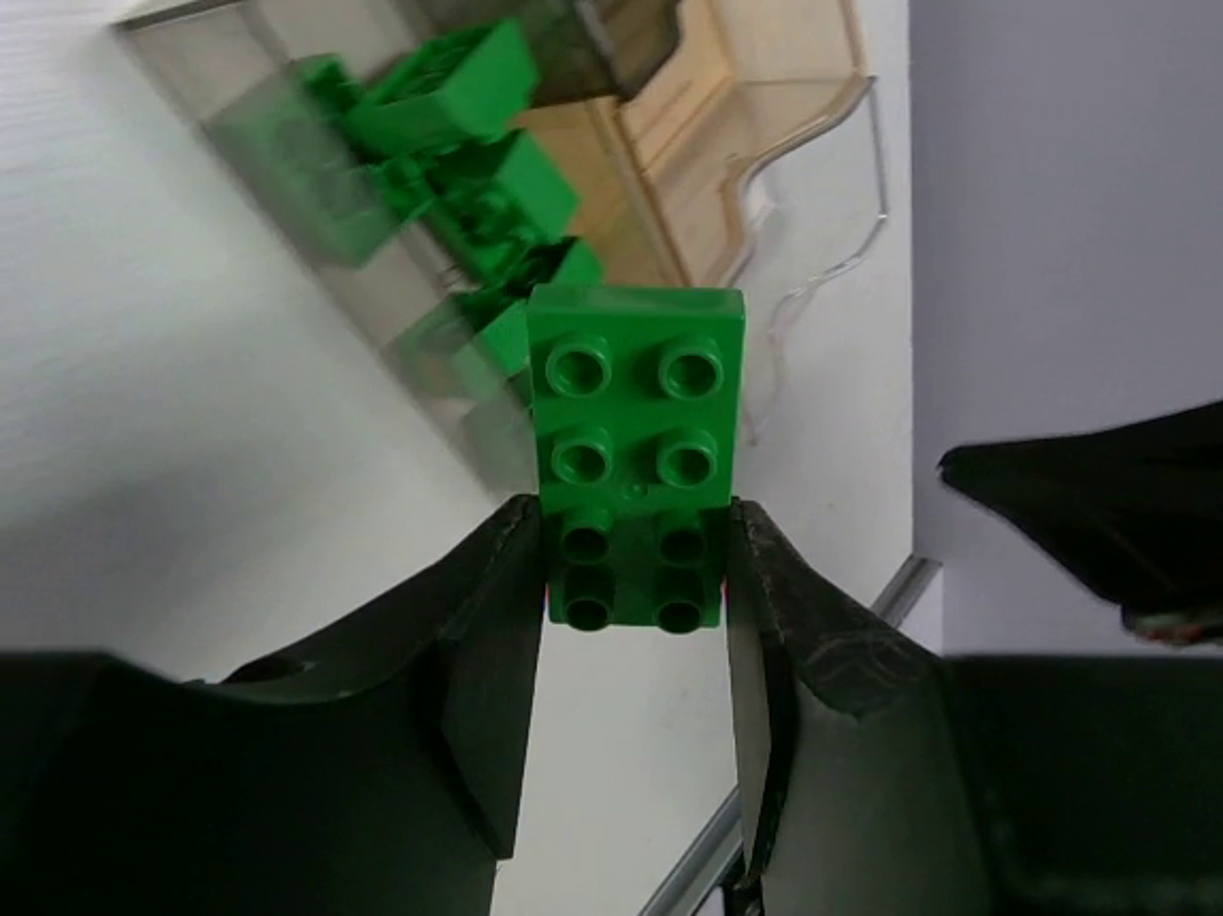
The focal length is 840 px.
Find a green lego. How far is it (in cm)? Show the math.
Location: (636, 367)
Edges: (537, 456), (731, 463)
Size in the image = sqrt((731 - 537)^2 + (463 - 456)^2) = 194 px
Real size: about 3.1 cm
Depth = focal length * real size / size in the image = 840 * 3.1 / 194 = 13.4 cm
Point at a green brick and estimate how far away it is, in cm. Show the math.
Location: (329, 201)
Edges: (263, 83), (383, 244)
Size in the image = sqrt((383 - 263)^2 + (244 - 83)^2) = 201 px
Real size: about 4.7 cm
Depth = focal length * real size / size in the image = 840 * 4.7 / 201 = 19.6 cm
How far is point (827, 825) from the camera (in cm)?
5.8
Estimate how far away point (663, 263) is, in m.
0.29
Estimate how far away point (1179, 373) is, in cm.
61.1
